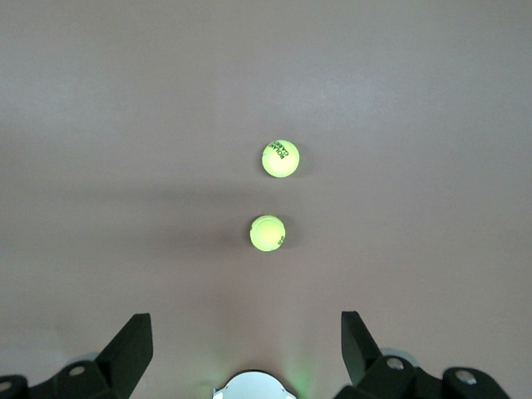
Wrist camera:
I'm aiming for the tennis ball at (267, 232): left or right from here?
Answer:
right
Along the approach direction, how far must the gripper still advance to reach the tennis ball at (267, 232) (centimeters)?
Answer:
42.3
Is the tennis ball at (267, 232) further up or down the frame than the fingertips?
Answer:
up
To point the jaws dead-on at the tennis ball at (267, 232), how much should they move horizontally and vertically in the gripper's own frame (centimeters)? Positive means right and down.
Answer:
[1.4, 4.7]
